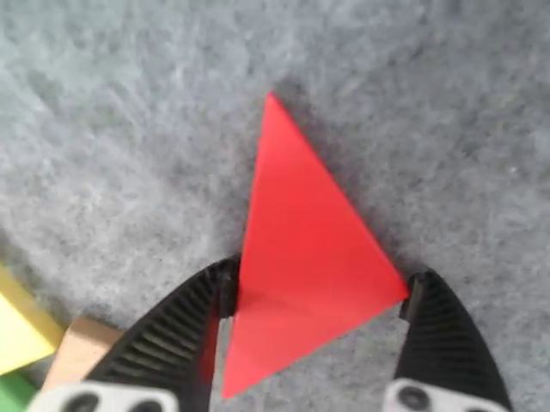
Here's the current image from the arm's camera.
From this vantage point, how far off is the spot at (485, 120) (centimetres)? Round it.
It's about 10 centimetres away.
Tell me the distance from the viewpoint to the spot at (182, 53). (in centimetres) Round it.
It's about 9 centimetres away.
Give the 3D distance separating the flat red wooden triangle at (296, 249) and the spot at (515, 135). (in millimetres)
Roughly 63 millimetres.
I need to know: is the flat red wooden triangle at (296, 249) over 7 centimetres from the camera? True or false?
True
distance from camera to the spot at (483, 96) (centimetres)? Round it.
It's 10 centimetres away.
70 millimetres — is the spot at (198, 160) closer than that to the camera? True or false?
False
